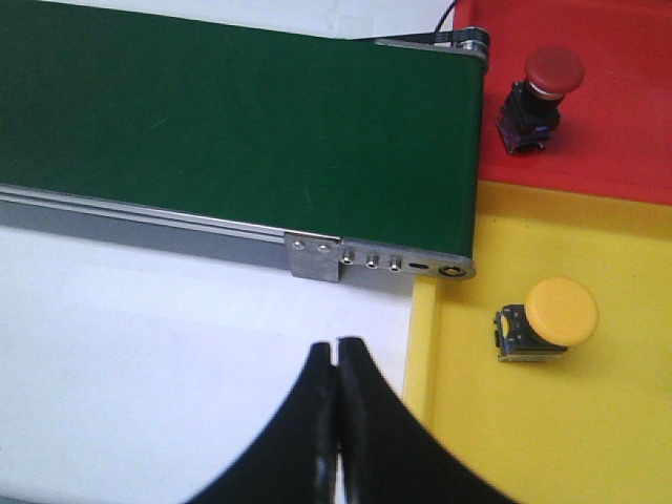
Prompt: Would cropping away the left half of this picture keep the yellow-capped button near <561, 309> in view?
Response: yes

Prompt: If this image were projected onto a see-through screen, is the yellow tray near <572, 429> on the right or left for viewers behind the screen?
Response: left

